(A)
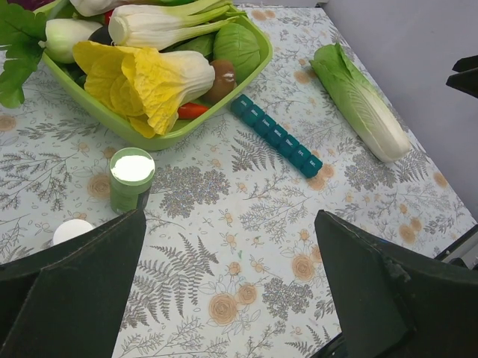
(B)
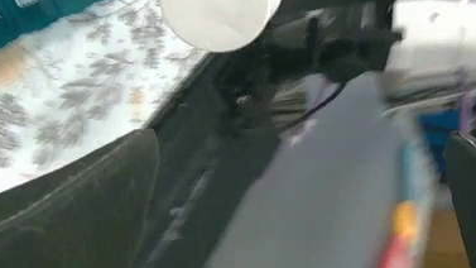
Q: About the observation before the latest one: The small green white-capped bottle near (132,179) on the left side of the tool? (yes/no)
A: Yes.
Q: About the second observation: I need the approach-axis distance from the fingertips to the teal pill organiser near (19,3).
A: Around 0.132 metres.
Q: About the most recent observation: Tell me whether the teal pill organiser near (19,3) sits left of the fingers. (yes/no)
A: Yes.
